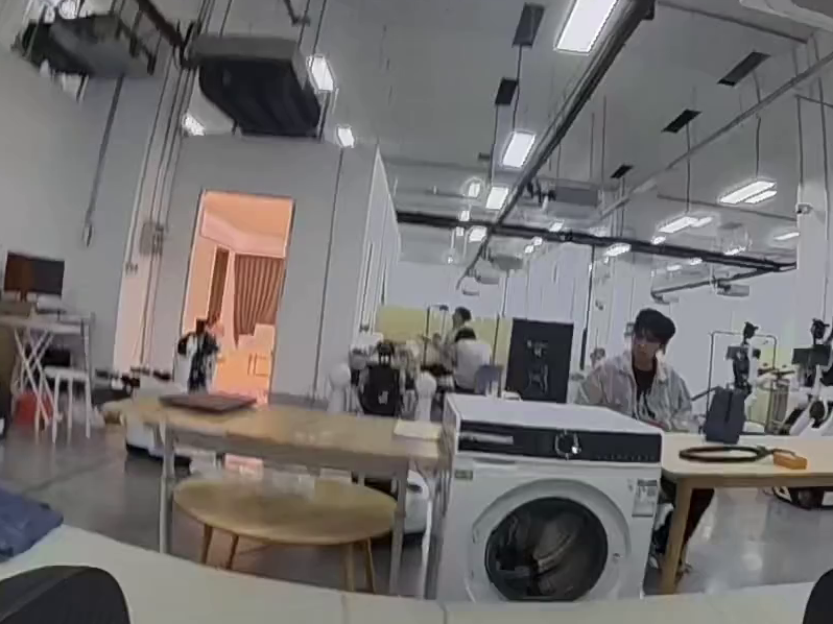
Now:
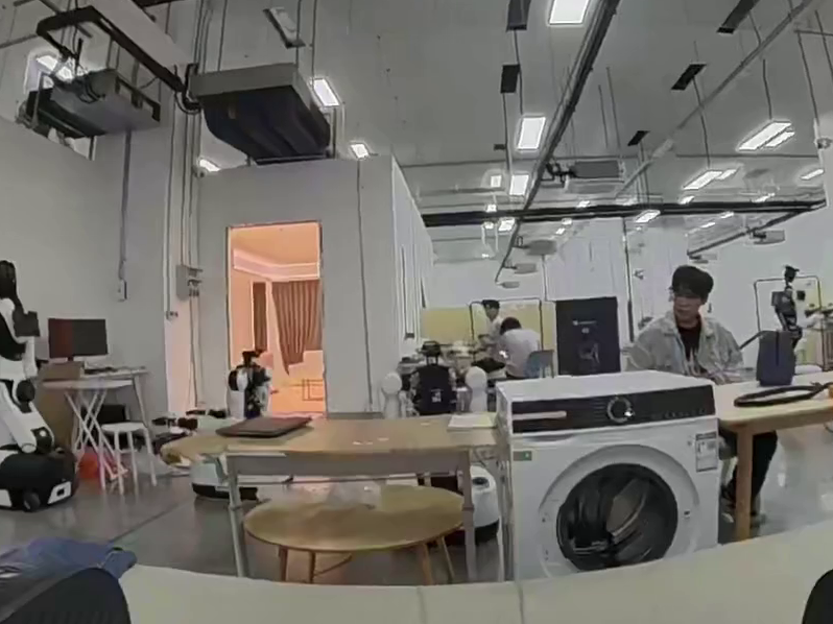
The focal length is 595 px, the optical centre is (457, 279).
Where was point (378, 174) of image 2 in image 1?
[360, 164]
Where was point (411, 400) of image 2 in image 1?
[357, 395]
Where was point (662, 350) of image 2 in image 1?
[614, 387]
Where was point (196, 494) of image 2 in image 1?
[128, 453]
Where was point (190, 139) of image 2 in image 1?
[180, 96]
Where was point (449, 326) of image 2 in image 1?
[404, 324]
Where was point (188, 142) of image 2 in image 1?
[178, 99]
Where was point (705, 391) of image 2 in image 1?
[653, 439]
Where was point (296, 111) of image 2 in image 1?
[291, 87]
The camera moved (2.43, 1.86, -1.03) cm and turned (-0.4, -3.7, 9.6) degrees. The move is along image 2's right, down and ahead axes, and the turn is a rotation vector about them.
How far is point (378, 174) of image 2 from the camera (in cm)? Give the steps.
Match in image 1: (360, 164)
Lens distortion: small
Without the rotation = (360, 164) rotated by (0.4, 3.7, -9.6) degrees = (381, 175)
Parallax in x = 381 - 378 = 3 px, too small to triangulate
Estimated depth ~ 681.6 cm
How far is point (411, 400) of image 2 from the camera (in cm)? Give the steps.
Match in image 1: (357, 395)
Lens distortion: small
Without the rotation = (357, 395) rotated by (0.4, 3.7, -9.6) degrees = (416, 402)
Parallax in x = 416 - 411 = 5 px, too small to triangulate
Estimated depth ~ 305.1 cm
